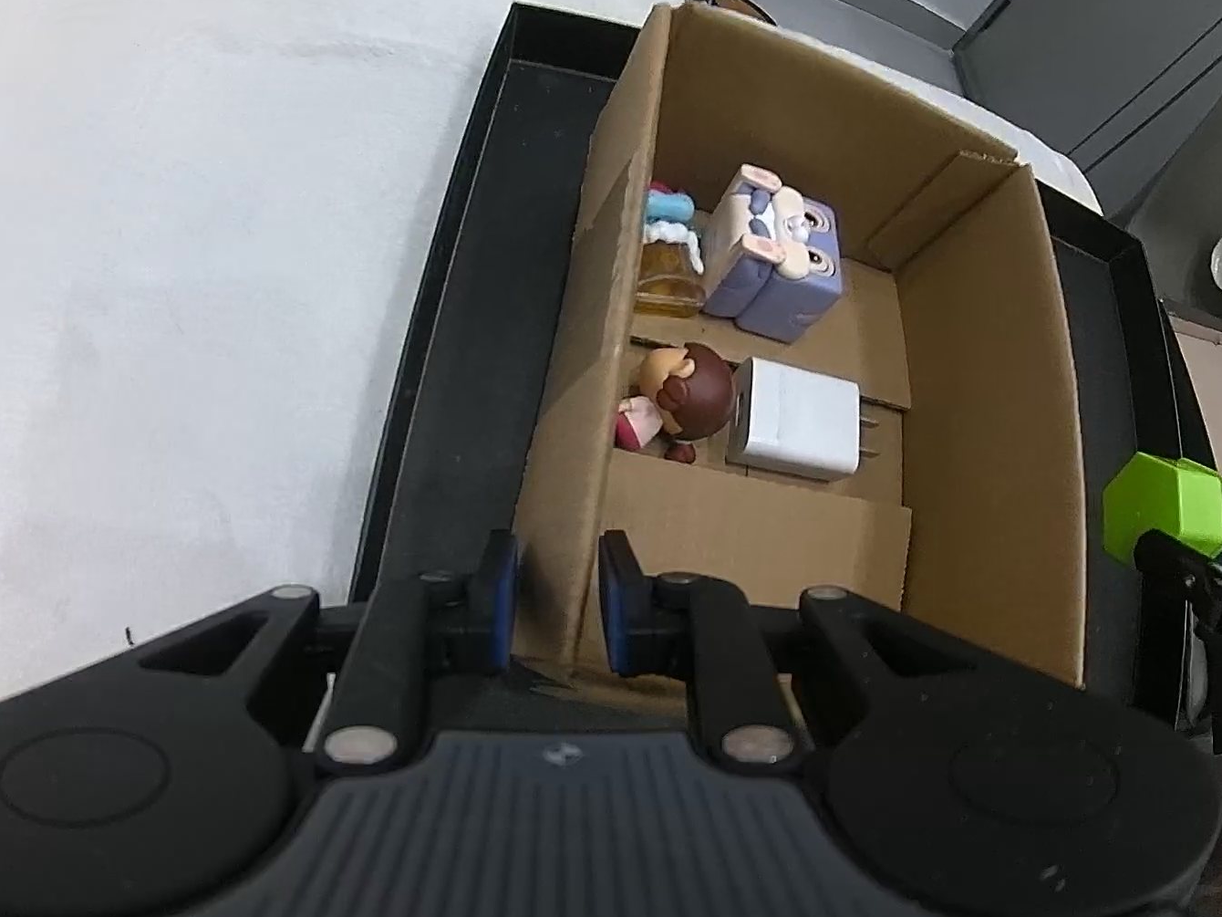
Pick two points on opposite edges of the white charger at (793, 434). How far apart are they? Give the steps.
True size ≈ 3.9 cm
Opposite edges: (787, 474), (805, 370)
Apparent size = √((805 - 787)² + (474 - 370)²) = 106 px
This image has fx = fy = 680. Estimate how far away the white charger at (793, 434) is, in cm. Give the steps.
Distance from the camera = focal length · true size / apparent size = 680 · 3.9 / 106 = 25.0 cm
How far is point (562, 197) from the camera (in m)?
0.276
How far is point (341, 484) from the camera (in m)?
0.218
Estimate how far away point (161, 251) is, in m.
0.231
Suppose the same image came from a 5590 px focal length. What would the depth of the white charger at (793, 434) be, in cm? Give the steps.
Distance from the camera = focal length · true size / apparent size = 5590 · 3.9 / 106 = 205.7 cm
